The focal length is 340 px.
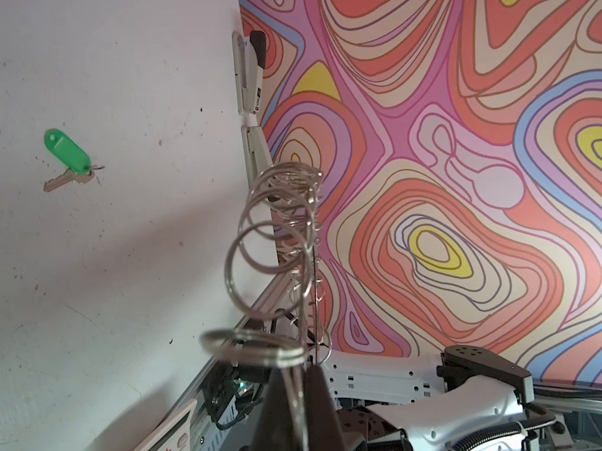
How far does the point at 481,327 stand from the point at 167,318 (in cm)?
66.8

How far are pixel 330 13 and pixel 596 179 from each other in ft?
1.95

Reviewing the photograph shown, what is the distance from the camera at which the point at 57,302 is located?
0.32m

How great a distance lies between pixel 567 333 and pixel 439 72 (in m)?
0.57

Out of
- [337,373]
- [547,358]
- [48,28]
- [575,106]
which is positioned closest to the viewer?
[48,28]

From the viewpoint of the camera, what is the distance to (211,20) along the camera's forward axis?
0.57 m

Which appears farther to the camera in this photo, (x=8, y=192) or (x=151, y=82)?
(x=151, y=82)

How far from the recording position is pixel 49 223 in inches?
12.19

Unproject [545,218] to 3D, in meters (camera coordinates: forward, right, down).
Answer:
(0.673, 0.478, -0.016)

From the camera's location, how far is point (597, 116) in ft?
1.97

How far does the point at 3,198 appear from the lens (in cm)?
27.3

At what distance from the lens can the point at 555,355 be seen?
0.75 m

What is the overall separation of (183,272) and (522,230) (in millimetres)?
651

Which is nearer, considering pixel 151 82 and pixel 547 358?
pixel 151 82

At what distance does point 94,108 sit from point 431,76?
0.60m

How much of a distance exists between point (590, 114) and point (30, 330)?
86.1 cm

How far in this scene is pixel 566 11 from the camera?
0.57 meters

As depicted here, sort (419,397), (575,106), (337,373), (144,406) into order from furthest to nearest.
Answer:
(575,106)
(337,373)
(419,397)
(144,406)

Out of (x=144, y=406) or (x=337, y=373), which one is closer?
(x=144, y=406)

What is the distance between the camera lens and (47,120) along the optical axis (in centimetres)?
30.6

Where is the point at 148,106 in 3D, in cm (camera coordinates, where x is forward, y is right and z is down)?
(42.6, -20.1, -14.7)

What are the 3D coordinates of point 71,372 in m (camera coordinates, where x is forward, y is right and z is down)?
(0.330, -0.222, 0.131)

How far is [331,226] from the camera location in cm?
82.2
